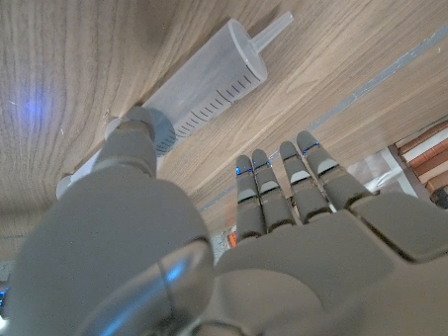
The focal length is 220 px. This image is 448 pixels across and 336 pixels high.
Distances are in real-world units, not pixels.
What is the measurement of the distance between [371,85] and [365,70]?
0.124 feet

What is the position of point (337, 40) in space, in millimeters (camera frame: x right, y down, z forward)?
(113, -116, 206)

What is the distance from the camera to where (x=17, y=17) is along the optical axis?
16.3cm

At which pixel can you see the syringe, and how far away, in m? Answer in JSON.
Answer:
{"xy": [209, 85], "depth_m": 0.176}

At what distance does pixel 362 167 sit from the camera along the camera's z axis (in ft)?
1.662

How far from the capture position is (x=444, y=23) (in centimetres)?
20.4

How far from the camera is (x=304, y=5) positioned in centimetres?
17.3

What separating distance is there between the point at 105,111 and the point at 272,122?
0.663ft

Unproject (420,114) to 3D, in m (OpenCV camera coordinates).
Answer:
(0.365, -0.090, 0.364)

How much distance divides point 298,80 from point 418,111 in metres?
0.285

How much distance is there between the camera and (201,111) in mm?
192

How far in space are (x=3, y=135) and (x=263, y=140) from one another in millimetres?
298

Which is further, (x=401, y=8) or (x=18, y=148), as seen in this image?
(x=18, y=148)

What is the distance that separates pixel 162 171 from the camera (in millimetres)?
380

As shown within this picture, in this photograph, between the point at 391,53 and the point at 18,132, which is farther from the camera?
the point at 18,132

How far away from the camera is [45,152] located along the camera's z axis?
28.9 cm

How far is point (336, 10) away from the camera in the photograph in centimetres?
18.0

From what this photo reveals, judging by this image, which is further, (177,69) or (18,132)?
(18,132)
